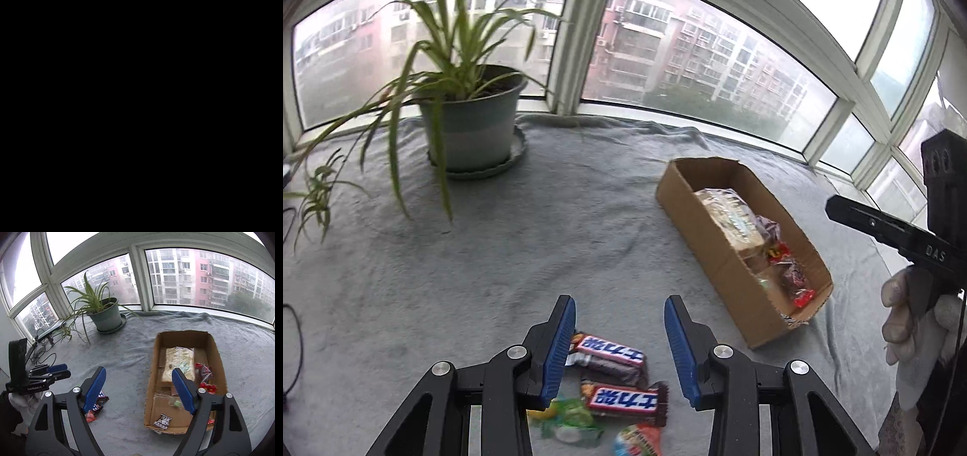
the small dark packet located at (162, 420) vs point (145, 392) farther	point (145, 392)
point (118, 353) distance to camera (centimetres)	37
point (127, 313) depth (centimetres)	54
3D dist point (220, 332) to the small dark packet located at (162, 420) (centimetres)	38
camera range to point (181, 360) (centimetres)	24
